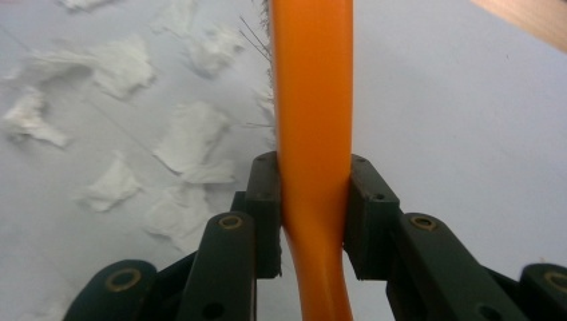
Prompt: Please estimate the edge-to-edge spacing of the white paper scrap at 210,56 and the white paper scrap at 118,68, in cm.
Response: approx. 3.0 cm

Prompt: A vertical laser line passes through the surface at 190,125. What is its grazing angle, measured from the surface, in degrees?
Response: approx. 85°

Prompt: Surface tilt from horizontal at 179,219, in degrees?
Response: approx. 9°

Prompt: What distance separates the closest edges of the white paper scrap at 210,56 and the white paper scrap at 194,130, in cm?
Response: approx. 2.6 cm

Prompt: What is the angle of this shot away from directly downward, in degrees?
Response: approx. 19°

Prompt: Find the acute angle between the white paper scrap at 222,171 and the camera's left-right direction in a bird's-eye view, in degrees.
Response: approx. 5°

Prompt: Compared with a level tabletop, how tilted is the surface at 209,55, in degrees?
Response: approx. 1°

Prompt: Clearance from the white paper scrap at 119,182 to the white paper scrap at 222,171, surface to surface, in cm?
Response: approx. 2.9 cm

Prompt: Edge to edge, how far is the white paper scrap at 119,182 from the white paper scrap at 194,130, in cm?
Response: approx. 1.9 cm

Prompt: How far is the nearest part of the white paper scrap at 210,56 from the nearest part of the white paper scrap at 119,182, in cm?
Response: approx. 8.6 cm

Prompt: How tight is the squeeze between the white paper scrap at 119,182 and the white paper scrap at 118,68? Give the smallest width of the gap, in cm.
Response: approx. 4.5 cm

